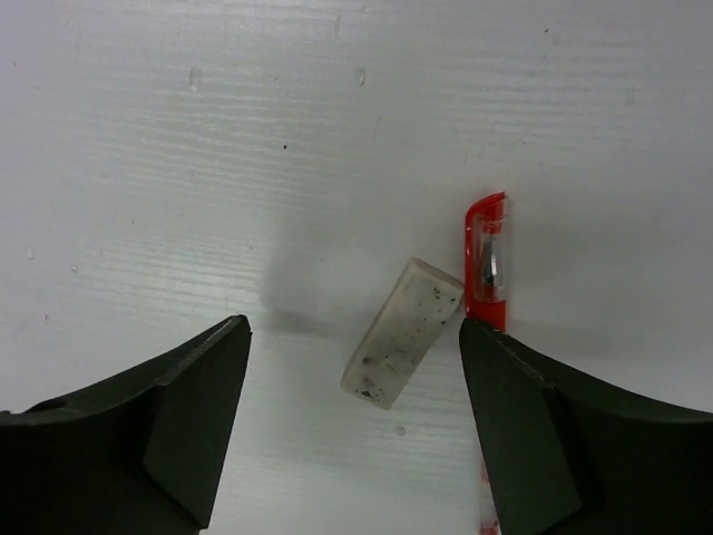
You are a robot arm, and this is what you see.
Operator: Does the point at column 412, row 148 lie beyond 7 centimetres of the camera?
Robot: Yes
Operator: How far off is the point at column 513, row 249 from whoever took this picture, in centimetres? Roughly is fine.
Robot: 15 centimetres
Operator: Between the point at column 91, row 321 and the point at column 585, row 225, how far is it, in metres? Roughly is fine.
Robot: 0.18 metres
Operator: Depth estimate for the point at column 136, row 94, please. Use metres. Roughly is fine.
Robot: 0.14 metres
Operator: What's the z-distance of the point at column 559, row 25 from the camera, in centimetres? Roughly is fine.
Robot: 12 centimetres
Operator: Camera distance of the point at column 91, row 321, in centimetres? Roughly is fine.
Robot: 17 centimetres
